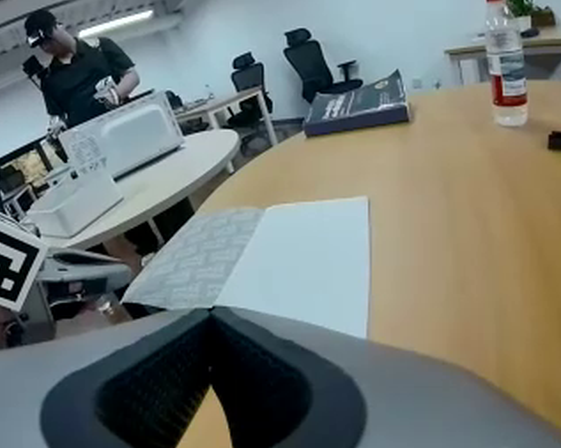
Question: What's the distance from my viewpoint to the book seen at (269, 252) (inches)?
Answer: 13.3 in

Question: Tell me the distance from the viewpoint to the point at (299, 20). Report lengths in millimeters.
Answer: 2673 mm

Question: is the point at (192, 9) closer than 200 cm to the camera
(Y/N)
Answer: N

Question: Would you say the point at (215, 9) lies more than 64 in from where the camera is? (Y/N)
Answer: Y

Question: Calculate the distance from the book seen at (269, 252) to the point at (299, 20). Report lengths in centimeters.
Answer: 337.1 cm

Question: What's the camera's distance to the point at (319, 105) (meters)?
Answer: 0.723 m

